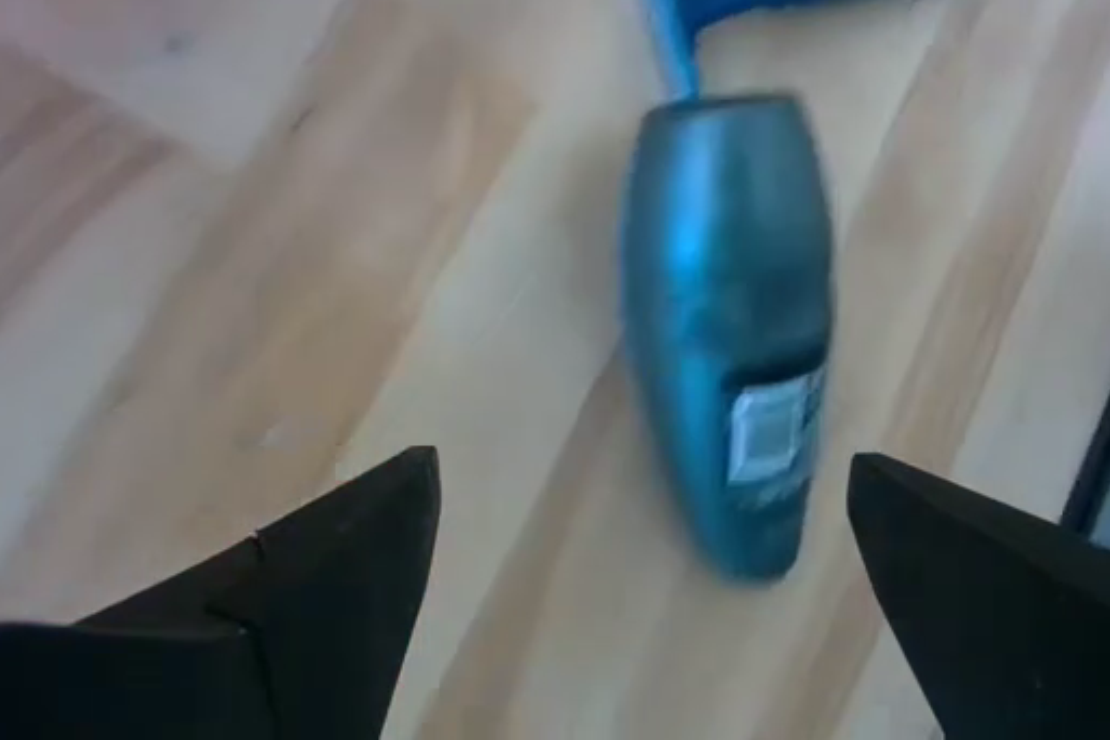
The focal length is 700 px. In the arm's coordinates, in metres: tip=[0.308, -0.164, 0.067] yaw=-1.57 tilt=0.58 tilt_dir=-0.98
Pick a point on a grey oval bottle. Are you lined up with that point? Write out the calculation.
Grey oval bottle: pixel (734, 329)
Where the gripper would land: (509, 432)
Gap right in the picture ≈ 0.033 m
Gap up in the picture ≈ 0.023 m
Picture right, in the arm's axes = (cos(yaw), sin(yaw)) = (cos(-1.57), sin(-1.57)) = (0.001, -1.000)
Picture up, in the arm's axes = (-sin(yaw), cos(yaw)) = (1.000, 0.001)
Move = gap right × picture right + gap up × picture up = 0.033 × (0.001, -1.000) + 0.023 × (1.000, 0.001) = (0.023, -0.033) m
New position = tip + move = (0.308, -0.164) + (0.023, -0.033) = (0.331, -0.197) m
Distance to move = √(0.023² + (-0.033)²) = 0.040 m
Lined up (within 0.02 m)? 0.040 ≥ 0.02, so no
